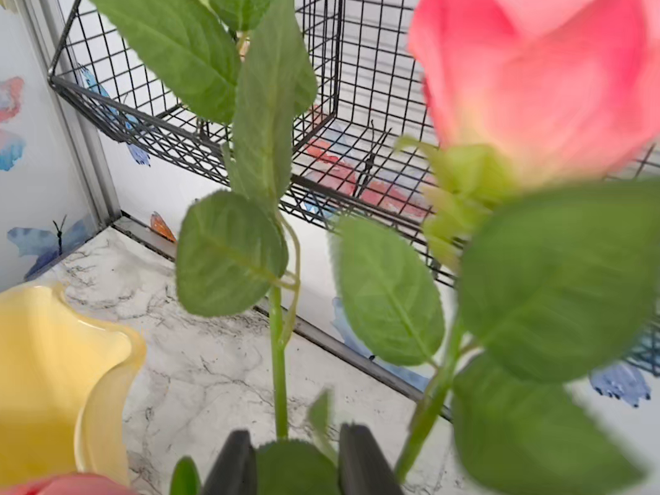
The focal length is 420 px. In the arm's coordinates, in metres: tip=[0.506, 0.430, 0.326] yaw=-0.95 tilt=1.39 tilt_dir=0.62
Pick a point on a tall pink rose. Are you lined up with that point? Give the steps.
Tall pink rose: pixel (273, 120)
Where the gripper would land, going straight down: (290, 458)
Gap right in the image ≈ -0.006 m
Gap up in the image ≈ 0.068 m
Image right, in the arm's axes = (cos(yaw), sin(yaw)) = (cos(-0.95), sin(-0.95)) = (0.582, -0.813)
Image up, in the arm's axes = (-sin(yaw), cos(yaw)) = (0.813, 0.582)
Move = gap right × image right + gap up × image up = -0.006 × (0.582, -0.813) + 0.068 × (0.813, 0.582) = (0.052, 0.044) m
Target = tip + move = (0.506, 0.430) + (0.052, 0.044) = (0.558, 0.474) m
Length of the move = √(0.052² + 0.044²) = 0.068 m
Lined up (within 0.02 m)? 0.068 ≥ 0.02, so no
